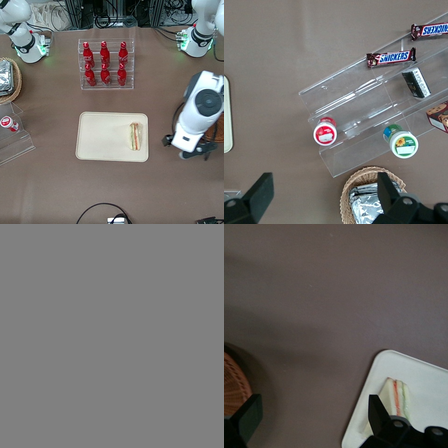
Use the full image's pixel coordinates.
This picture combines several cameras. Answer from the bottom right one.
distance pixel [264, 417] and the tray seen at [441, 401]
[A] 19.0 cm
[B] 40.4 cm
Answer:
[B] 40.4 cm
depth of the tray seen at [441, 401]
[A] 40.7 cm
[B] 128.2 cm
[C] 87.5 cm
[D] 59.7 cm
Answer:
[A] 40.7 cm
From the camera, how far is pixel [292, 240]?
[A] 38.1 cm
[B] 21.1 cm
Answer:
[A] 38.1 cm
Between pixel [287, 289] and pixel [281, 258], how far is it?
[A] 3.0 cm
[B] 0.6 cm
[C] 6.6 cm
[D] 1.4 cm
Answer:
[C] 6.6 cm
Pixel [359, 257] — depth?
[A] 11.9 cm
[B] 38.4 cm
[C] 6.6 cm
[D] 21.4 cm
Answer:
[B] 38.4 cm
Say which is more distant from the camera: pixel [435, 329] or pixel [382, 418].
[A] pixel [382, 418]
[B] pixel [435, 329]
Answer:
[B] pixel [435, 329]
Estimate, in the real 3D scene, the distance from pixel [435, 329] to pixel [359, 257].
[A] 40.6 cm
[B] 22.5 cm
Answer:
[B] 22.5 cm
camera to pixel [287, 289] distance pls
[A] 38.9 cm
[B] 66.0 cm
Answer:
[A] 38.9 cm
